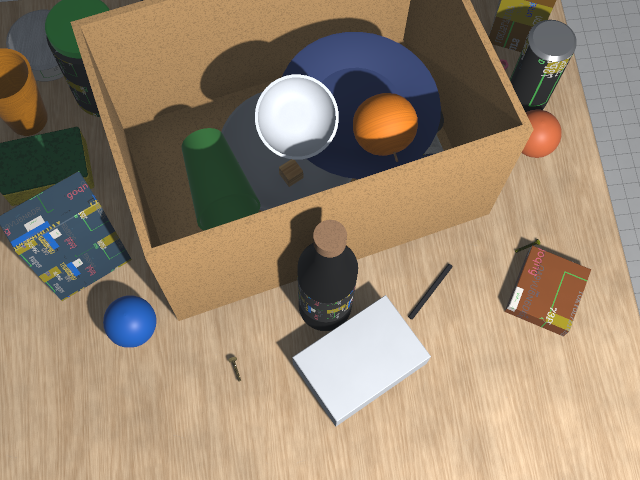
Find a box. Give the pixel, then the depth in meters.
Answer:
[65, 236], 0.882 meters

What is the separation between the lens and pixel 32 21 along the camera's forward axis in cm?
109.2

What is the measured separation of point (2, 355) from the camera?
989 millimetres

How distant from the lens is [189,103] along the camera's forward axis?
108.6 cm

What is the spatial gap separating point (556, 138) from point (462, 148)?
246 mm

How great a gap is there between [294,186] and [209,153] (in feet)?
0.419

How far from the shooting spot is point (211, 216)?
991 mm

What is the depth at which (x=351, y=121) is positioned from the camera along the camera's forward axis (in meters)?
0.957

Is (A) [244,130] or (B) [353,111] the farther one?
(A) [244,130]

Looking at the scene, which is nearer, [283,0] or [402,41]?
[283,0]

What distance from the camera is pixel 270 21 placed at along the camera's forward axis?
986 mm

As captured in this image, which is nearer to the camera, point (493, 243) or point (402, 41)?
point (493, 243)

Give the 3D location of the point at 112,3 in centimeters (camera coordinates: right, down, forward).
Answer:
(-26.5, -30.2, 114.4)

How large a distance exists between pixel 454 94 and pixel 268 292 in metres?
0.306

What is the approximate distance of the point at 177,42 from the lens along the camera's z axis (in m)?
0.960

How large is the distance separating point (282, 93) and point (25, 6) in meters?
0.428

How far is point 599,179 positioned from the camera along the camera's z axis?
1071 mm

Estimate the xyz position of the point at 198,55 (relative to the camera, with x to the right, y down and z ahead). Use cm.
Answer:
(-13.5, -20.5, 99.7)
